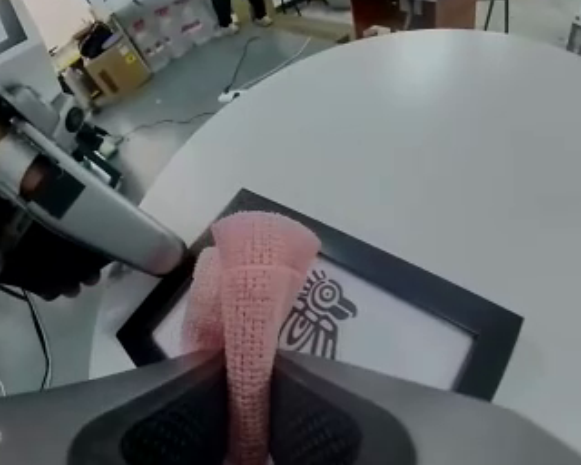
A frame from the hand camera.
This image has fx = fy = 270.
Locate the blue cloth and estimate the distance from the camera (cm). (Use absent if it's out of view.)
absent
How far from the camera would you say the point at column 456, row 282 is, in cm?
Approximately 12.2cm
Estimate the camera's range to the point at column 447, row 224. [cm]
Approximately 13.8cm
